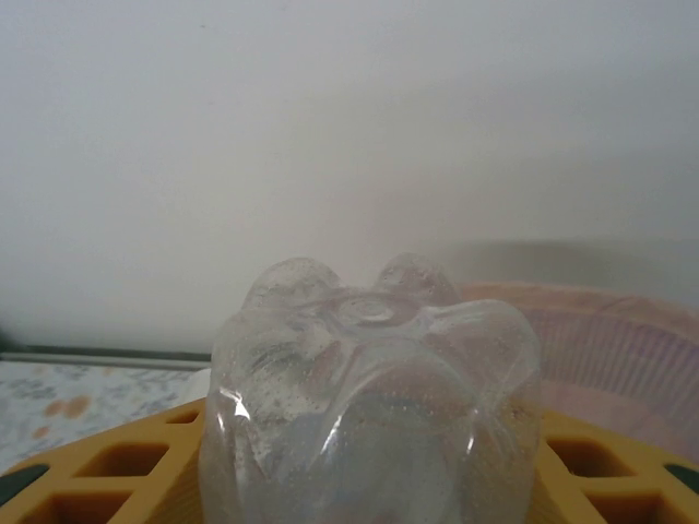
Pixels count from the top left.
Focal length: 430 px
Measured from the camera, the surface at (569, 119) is 0.346 meters away.
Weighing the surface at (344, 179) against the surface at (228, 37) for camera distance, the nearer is the surface at (228, 37).
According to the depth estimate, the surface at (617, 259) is 0.442 meters from the camera.
